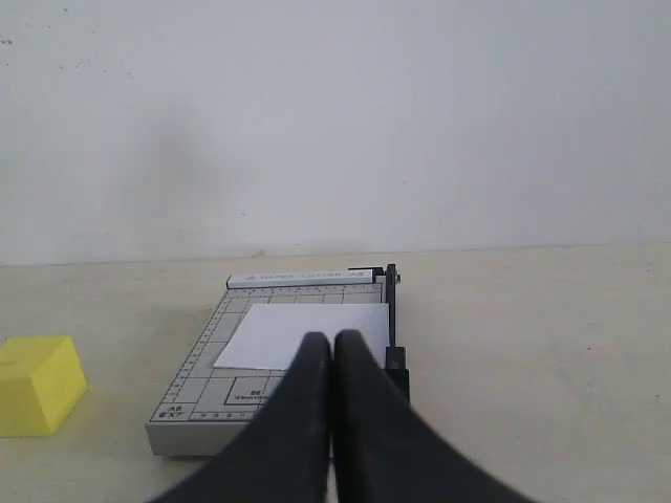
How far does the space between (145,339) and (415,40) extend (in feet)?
1.47

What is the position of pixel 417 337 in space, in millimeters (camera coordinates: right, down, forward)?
(83, 107, 512)

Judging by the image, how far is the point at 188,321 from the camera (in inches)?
23.11

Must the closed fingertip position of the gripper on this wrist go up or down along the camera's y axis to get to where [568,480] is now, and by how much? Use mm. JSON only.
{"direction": "down", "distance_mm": 135}

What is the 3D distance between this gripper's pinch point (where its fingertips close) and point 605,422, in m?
0.36

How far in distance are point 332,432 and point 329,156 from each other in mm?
577

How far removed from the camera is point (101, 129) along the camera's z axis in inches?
26.99

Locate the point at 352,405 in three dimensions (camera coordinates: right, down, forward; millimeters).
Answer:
(3, 29, 85)

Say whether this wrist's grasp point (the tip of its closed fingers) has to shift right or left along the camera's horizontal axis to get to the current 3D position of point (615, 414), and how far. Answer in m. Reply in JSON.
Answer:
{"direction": "right", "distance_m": 0.215}

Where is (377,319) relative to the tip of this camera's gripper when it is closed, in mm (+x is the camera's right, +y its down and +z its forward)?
(42, 51, 360)

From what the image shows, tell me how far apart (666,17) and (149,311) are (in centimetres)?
66.2

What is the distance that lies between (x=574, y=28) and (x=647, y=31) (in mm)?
77

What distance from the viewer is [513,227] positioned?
2.201ft

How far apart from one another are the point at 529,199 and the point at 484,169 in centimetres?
7.0

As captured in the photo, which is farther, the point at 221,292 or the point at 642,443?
the point at 221,292

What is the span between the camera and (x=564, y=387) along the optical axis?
1.410 ft

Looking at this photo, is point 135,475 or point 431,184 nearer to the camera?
point 135,475

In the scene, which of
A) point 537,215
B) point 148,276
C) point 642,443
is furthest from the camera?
point 148,276

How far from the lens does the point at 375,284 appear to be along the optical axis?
54.1cm

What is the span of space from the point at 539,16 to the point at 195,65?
1.315 feet

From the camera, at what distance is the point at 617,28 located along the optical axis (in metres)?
0.57

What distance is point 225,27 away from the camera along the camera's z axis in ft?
2.02

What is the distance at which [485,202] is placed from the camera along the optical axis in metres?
0.66

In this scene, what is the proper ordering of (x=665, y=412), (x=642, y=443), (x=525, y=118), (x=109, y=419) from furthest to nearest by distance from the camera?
(x=525, y=118), (x=109, y=419), (x=665, y=412), (x=642, y=443)

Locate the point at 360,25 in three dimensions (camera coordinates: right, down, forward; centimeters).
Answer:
(3.0, -23.4, 59.5)

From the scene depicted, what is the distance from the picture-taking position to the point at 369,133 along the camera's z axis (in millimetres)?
644

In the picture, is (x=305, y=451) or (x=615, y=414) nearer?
(x=305, y=451)
